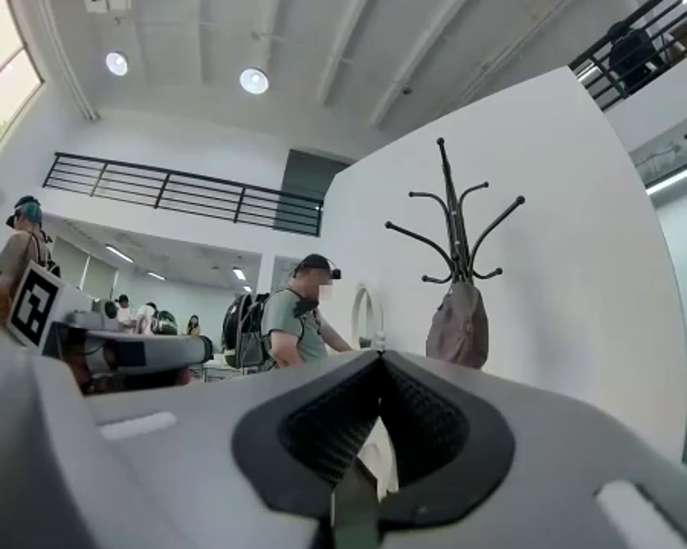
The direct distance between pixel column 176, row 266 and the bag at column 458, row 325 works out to 6.9 metres.
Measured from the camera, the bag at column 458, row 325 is 0.4 metres away.
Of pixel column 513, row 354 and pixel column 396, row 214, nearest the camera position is pixel column 513, row 354.
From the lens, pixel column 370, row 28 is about 2.8 metres away.
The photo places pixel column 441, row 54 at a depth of 2.9 metres.
